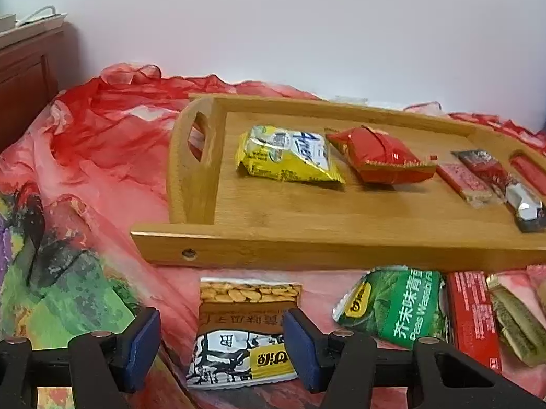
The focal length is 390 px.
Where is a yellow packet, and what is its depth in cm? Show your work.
Pixel: (288, 152)
Opposite edges: (238, 147), (331, 162)
Apparent span = sqrt((331 - 238)**2 + (162 - 147)**2) = 94 px
True span ~ 7.2 cm
Depth = focal length * true span / apparent span = 390 * 7.2 / 94 = 29.9 cm
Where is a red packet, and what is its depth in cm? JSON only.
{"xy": [381, 152], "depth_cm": 26.9}
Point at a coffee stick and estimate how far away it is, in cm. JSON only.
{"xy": [510, 189], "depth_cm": 26.9}
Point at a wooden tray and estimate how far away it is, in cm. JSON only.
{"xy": [332, 247], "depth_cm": 20.5}
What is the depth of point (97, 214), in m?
0.250
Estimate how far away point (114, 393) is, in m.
0.072
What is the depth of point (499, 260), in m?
0.208
